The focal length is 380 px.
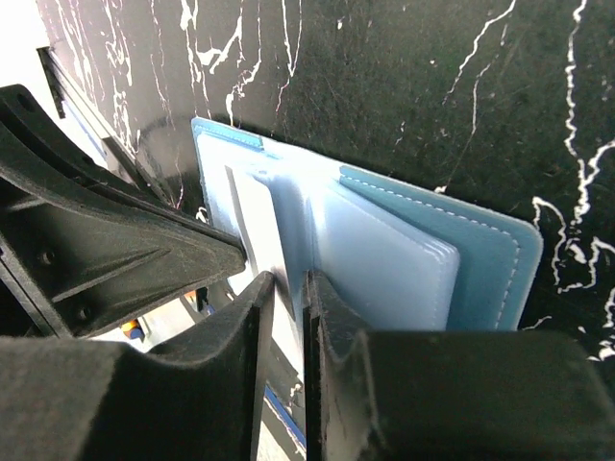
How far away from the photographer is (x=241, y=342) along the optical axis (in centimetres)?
7.8

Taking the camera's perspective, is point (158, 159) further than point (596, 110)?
Yes

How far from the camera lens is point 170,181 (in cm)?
26.4

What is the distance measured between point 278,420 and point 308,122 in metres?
0.22

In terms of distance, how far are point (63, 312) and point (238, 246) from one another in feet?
0.25

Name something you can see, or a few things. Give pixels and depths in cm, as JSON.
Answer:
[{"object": "card", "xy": [255, 216], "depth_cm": 15.1}]

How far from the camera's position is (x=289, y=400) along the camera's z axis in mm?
243

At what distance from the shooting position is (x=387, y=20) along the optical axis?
8.9 centimetres

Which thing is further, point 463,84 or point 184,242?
point 184,242

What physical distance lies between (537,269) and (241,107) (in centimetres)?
12.1

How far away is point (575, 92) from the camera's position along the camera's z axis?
0.07 meters

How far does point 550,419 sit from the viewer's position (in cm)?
3.0

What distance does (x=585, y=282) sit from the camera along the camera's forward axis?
0.248 feet

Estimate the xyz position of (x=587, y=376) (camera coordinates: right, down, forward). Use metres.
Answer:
(0.024, 0.012, 0.032)

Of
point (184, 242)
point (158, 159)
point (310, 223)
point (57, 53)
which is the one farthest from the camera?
point (57, 53)

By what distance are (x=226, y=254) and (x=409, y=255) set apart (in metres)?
0.10

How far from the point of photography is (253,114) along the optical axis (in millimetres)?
149

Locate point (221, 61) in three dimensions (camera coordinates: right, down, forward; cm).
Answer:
(-3.5, -7.0, 15.4)
